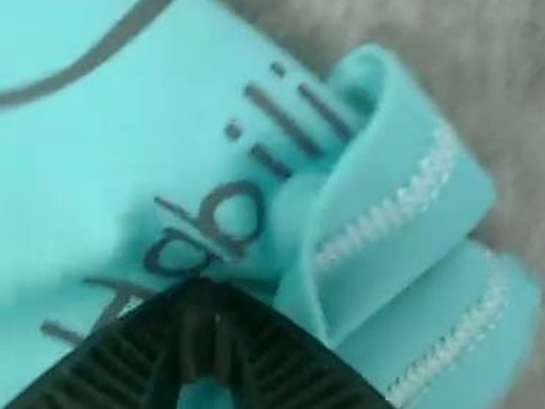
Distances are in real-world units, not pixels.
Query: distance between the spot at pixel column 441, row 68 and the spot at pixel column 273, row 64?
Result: Approximately 0.036 m.
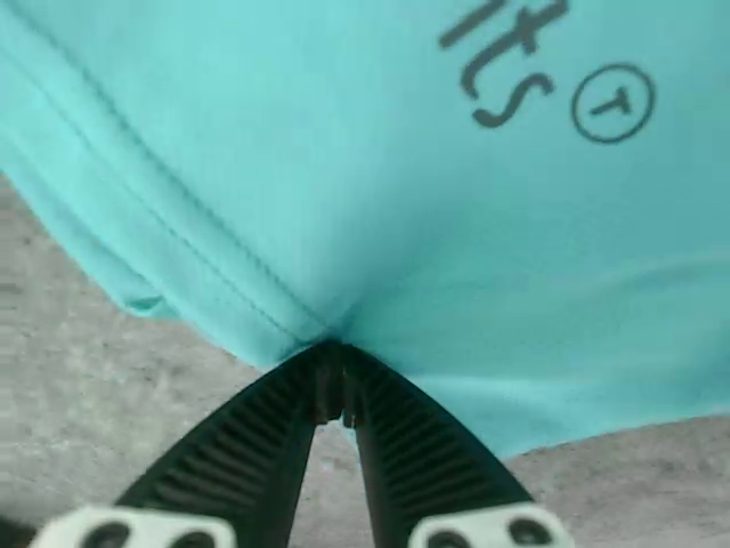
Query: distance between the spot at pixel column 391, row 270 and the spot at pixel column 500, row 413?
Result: Approximately 0.056 m.
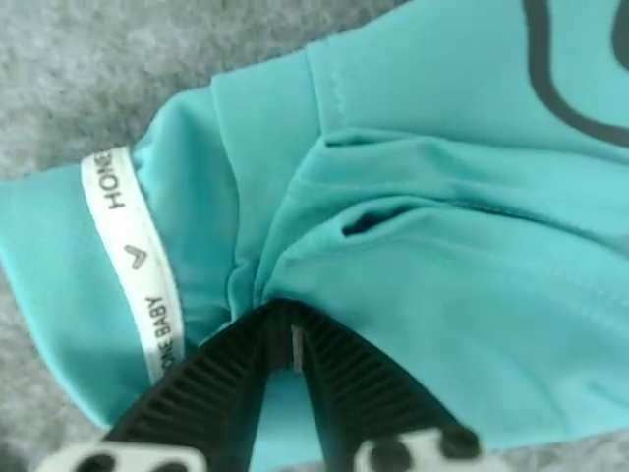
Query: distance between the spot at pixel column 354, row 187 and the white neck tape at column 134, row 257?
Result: Approximately 0.054 m.
